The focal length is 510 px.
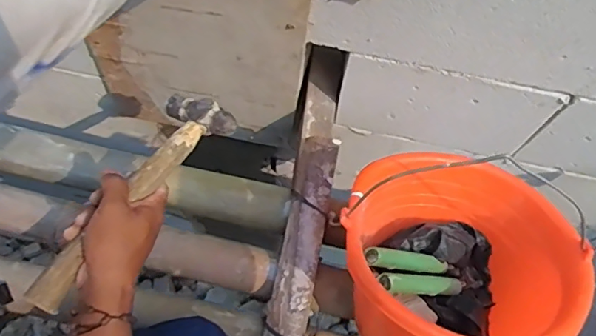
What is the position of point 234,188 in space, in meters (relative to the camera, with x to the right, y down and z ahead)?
(-0.085, 0.027, 0.670)

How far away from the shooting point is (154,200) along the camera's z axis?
528 mm

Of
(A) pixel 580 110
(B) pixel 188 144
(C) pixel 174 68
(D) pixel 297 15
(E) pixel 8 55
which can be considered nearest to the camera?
(E) pixel 8 55

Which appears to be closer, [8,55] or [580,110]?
[8,55]

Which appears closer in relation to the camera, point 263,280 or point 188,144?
point 188,144

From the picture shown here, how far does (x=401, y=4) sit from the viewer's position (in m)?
0.573

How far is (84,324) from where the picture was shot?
1.455ft

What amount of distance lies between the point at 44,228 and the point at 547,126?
704 millimetres

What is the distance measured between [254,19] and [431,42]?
0.223 metres

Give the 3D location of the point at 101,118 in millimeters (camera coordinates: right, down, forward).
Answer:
(-400, -100, 1032)

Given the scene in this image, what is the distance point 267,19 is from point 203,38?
0.116 m

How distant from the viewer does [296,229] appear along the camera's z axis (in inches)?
24.71

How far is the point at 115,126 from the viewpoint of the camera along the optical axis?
3.529ft

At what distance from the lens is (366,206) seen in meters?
0.560

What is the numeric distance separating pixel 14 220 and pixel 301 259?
37.6cm

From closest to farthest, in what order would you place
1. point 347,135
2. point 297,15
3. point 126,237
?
point 126,237, point 297,15, point 347,135

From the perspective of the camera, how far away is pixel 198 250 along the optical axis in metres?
0.641

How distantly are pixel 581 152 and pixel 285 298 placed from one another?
516mm

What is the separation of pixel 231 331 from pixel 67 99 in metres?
0.693

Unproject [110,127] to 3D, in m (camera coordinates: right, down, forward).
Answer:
(-0.396, -0.085, 1.071)

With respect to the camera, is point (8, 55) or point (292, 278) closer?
point (8, 55)

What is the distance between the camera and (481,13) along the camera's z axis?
556 mm

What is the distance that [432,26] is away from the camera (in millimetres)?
597
